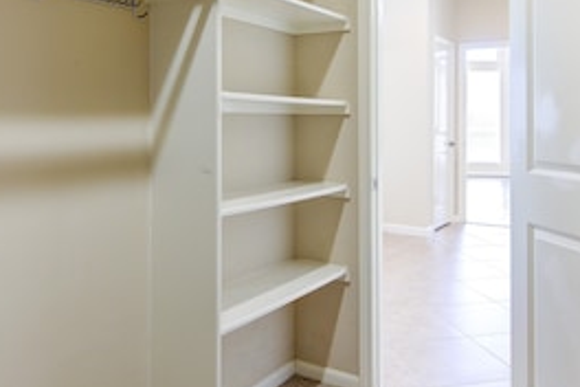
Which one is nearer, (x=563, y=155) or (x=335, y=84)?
(x=563, y=155)

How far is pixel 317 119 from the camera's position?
8.53 ft

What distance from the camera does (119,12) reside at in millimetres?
1752

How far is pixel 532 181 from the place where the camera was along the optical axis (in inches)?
77.8

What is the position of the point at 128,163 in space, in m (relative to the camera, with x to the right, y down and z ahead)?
(-0.52, -0.11, 1.84)

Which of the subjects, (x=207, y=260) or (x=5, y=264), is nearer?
(x=5, y=264)

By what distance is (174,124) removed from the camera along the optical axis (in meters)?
1.83

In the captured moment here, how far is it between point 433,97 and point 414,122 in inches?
13.1

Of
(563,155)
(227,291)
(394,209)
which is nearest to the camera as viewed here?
(563,155)

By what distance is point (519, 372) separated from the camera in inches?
83.8

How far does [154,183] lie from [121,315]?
431 millimetres

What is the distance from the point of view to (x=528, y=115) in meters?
1.97

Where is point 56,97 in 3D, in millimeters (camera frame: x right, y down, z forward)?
(-662, -277, 1581)

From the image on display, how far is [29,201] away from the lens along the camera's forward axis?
1.54m

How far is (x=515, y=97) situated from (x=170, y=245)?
132 centimetres

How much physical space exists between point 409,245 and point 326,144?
336 cm

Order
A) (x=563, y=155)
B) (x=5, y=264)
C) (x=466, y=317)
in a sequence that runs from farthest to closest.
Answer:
1. (x=466, y=317)
2. (x=563, y=155)
3. (x=5, y=264)

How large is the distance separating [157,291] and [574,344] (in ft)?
4.36

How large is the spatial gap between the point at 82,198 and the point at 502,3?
6.18m

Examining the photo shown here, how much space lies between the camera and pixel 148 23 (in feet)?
6.03

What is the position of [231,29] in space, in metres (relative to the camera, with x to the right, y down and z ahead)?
(-0.24, -0.67, 2.24)

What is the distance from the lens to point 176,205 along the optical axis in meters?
1.85

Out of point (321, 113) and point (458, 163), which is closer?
point (321, 113)
